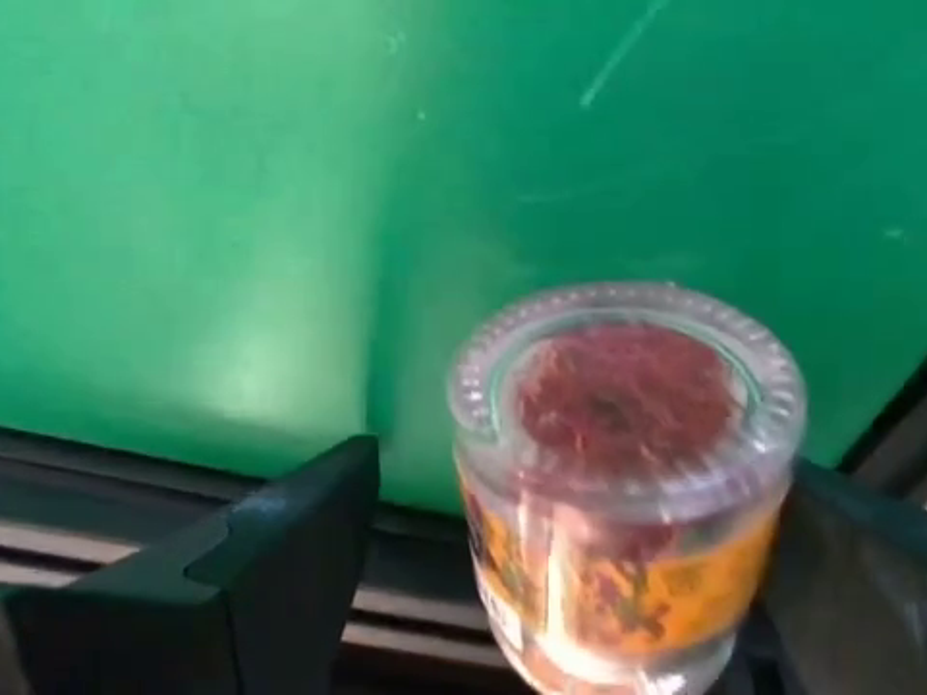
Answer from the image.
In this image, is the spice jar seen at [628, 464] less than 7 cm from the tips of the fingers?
yep
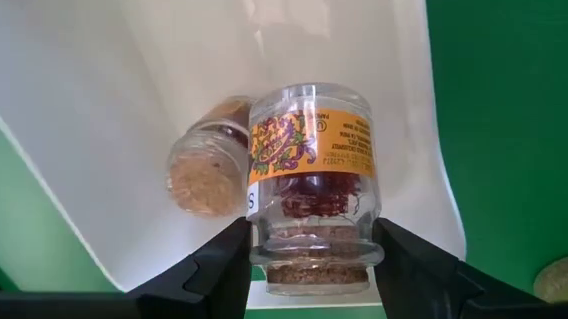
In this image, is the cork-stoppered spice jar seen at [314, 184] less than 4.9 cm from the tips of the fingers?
yep
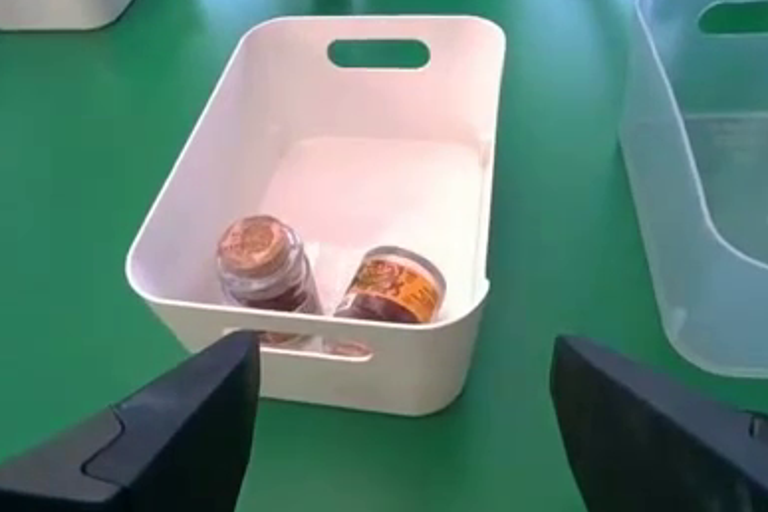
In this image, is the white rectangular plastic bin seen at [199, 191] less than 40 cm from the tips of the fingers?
yep
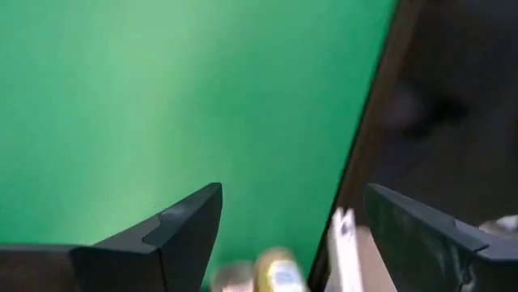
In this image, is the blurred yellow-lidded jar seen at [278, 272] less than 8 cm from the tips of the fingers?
nope
